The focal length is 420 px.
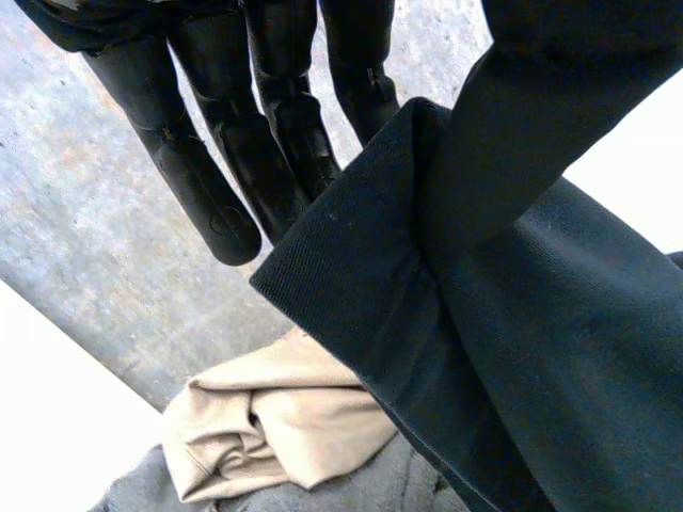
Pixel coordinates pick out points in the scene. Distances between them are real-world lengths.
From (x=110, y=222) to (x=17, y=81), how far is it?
0.194 meters

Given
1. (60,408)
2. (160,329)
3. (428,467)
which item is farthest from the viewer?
(160,329)

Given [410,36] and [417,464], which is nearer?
[417,464]

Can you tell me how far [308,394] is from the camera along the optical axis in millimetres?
365

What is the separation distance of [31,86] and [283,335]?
1.590 ft

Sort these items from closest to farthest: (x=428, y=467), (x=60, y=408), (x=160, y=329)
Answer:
1. (x=428, y=467)
2. (x=60, y=408)
3. (x=160, y=329)

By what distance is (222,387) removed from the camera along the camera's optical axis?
365mm

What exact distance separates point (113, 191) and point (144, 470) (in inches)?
14.38

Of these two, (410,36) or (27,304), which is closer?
(27,304)

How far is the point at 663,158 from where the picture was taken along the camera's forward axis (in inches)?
23.87

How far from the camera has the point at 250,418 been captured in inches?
14.19

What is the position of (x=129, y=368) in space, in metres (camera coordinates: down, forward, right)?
(0.168, 0.642, -0.328)

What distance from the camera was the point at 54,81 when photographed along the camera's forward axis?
51.5cm

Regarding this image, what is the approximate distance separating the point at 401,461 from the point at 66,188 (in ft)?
1.742

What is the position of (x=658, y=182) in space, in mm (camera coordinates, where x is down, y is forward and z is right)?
(-110, 595, 454)

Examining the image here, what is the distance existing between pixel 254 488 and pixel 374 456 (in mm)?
100

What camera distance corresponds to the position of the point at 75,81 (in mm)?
522

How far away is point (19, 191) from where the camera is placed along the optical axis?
0.534 meters

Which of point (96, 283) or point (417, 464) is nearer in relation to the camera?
point (417, 464)

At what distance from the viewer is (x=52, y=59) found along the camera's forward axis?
508mm

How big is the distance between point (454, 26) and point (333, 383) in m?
0.594

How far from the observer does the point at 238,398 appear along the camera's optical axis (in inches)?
14.49

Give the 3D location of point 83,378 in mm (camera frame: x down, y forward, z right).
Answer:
(169, 591, -368)
